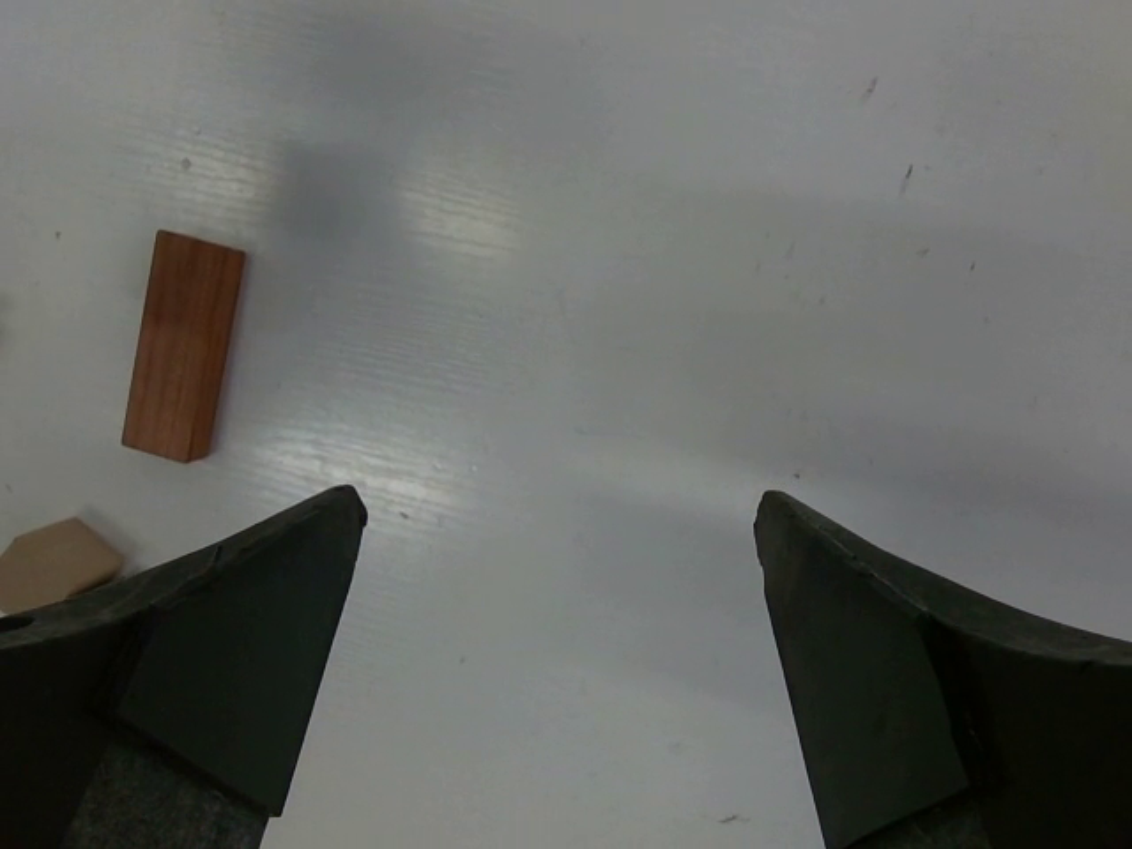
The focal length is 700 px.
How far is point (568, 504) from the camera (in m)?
0.29
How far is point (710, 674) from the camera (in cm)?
29.6
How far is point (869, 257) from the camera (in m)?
0.27
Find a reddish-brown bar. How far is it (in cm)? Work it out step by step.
Location: (195, 275)
Endpoints: (163, 456), (202, 240)
Size in the image = √((202 − 163)² + (456 − 240)²) = 219 px
Physical size ≈ 8.8 cm
Depth = focal length × physical size / size in the image = 700 × 8.8 / 219 = 28.1 cm
